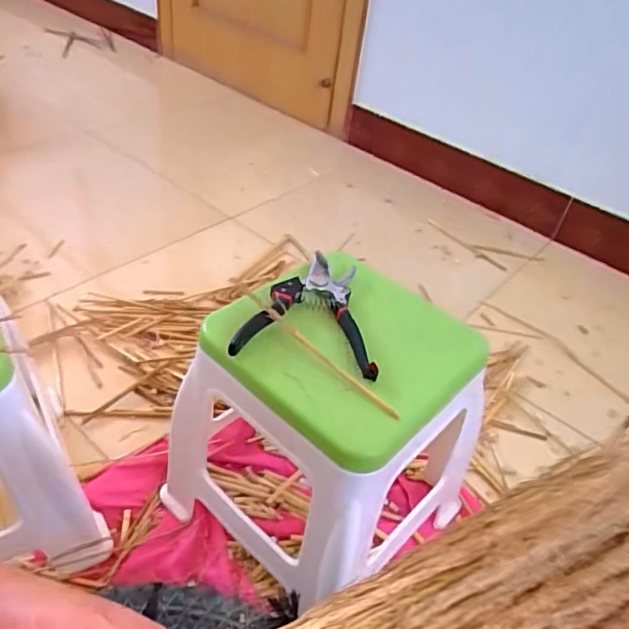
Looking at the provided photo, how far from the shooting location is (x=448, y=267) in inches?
50.53

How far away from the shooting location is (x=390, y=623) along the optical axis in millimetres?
197

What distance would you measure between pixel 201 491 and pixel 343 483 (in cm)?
26.8

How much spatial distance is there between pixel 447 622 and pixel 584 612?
0.06 metres

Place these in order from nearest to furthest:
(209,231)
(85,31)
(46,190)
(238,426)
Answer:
(238,426)
(209,231)
(46,190)
(85,31)

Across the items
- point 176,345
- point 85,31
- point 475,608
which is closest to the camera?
point 475,608

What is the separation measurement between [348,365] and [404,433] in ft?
0.31

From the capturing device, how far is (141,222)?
140.3 cm

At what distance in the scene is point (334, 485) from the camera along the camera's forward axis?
0.49 metres

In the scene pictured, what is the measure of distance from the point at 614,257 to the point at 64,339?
1286 millimetres

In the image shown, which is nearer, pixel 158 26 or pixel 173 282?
pixel 173 282

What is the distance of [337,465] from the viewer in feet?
1.58

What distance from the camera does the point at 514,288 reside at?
123.8 cm

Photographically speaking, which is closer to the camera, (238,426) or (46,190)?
(238,426)

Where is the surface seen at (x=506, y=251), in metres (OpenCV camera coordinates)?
(0.470, -0.155, 1.354)

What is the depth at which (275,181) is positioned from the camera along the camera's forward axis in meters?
1.52

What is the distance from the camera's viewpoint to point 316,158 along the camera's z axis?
1.57 metres

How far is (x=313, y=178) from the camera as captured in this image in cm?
149.9

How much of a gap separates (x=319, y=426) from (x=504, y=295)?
0.84 metres

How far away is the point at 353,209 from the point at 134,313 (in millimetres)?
620

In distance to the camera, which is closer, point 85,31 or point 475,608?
point 475,608

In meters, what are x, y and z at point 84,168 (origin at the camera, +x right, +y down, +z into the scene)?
(-0.621, -0.393, 1.492)

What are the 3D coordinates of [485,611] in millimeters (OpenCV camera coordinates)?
(62, 108, 201)
